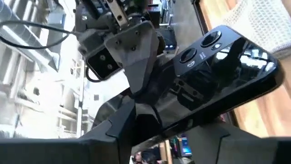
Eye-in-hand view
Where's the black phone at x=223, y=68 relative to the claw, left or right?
To grasp the black phone at x=223, y=68, the jaws have to slide right.
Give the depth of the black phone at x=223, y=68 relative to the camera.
In this image, the depth of the black phone at x=223, y=68 is roughly 8 cm.
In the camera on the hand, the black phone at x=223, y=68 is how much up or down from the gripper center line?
The up/down offset of the black phone at x=223, y=68 from the tool axis, in the end effector's frame, is 3 cm up.
